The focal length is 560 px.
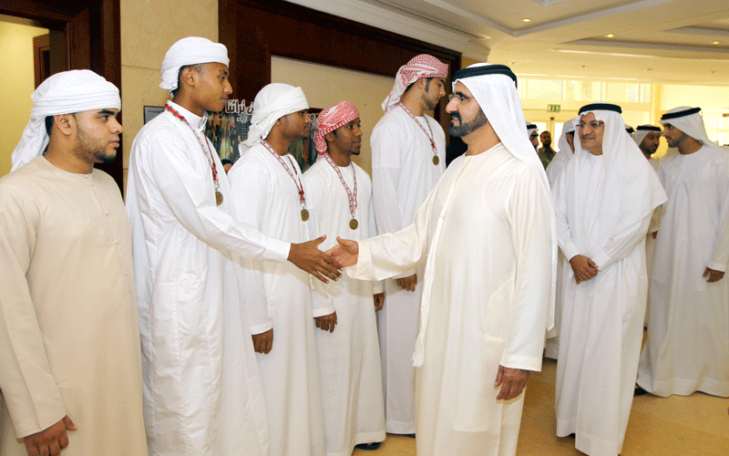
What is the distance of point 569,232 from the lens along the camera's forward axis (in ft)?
12.1

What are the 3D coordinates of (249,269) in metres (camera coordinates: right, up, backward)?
(-0.57, -0.20, -2.76)

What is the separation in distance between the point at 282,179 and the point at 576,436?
2.37m

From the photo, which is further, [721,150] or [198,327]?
[721,150]

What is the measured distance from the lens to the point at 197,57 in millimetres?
2508

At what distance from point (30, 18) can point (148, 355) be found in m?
2.21

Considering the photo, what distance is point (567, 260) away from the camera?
3.67 metres

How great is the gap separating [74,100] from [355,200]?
5.70ft

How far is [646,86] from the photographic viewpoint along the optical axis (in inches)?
675

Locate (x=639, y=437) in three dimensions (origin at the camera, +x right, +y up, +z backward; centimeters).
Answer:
(185, -141, -376)

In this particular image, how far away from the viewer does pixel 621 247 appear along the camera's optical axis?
11.0 ft

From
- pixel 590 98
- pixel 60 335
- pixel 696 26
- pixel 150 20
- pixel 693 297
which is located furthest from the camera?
pixel 590 98

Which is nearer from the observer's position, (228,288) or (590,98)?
(228,288)

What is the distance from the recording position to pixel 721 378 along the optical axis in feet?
14.9

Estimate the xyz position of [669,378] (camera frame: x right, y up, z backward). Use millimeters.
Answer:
(2493, -1226, -4566)

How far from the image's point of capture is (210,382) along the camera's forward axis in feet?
7.88

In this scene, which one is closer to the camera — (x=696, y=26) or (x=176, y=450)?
(x=176, y=450)

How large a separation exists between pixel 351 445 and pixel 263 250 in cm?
154

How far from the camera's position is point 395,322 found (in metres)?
3.73

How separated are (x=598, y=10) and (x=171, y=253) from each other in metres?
5.80

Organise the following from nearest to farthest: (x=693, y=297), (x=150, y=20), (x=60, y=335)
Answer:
(x=60, y=335) < (x=150, y=20) < (x=693, y=297)

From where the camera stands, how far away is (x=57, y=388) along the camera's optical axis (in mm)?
1974

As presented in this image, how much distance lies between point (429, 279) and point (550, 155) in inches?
285
